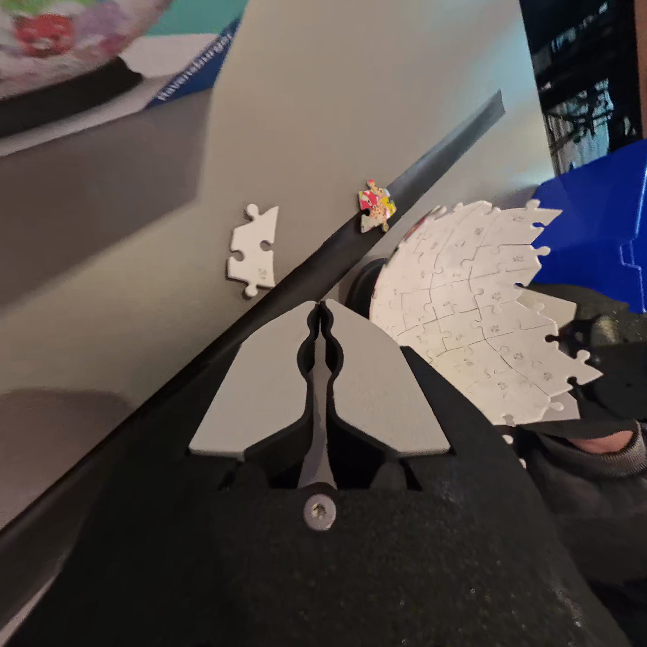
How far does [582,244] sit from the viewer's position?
24.4cm

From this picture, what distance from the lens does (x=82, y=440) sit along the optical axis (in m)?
0.097

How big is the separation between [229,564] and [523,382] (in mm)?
175

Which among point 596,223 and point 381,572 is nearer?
point 381,572

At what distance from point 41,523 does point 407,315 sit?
175mm

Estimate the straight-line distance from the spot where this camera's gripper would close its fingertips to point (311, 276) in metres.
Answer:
0.022

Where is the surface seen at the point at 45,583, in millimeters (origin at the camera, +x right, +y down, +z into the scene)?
(-93, 87, 91)

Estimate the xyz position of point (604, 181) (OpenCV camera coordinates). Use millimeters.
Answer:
(303, -153, 293)

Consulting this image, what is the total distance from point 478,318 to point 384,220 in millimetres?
89

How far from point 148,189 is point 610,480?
1.335 feet

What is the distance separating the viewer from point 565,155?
2704mm

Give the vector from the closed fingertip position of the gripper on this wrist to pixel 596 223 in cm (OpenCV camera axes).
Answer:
(25.5, -8.3, 10.8)

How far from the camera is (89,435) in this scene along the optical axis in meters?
0.098

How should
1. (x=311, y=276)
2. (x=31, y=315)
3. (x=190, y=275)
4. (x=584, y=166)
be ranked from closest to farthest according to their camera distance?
1. (x=31, y=315)
2. (x=190, y=275)
3. (x=311, y=276)
4. (x=584, y=166)

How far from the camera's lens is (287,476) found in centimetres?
14.3

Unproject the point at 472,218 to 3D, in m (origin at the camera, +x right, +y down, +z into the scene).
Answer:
(0.080, -0.056, 0.146)

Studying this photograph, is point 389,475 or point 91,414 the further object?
point 91,414

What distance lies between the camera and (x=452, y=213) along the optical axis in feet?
0.456

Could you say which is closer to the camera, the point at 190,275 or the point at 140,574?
the point at 140,574

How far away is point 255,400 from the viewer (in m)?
0.075

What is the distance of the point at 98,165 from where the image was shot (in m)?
0.100

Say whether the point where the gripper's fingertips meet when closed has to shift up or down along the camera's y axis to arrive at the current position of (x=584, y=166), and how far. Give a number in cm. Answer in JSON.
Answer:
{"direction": "up", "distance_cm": 18.8}

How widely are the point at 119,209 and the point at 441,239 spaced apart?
148 mm

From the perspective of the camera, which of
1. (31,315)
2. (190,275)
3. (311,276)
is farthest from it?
(311,276)

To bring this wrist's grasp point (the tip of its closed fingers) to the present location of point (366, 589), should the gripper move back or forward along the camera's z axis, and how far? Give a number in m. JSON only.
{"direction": "back", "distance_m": 0.103}

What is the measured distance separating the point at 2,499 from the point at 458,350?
0.207 meters

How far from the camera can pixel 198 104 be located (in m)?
0.120
